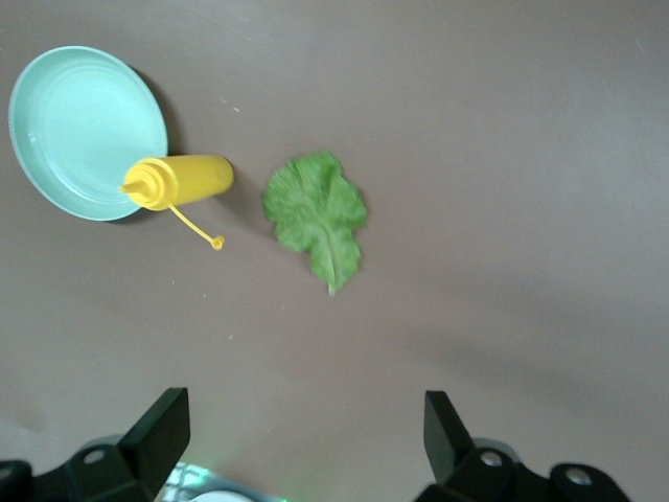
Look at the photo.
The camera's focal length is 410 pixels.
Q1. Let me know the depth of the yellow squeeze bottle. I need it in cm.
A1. 35.0 cm.

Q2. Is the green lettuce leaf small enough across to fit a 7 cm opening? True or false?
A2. false

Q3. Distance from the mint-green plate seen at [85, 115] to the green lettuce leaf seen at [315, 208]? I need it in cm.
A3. Close to 30.6 cm.

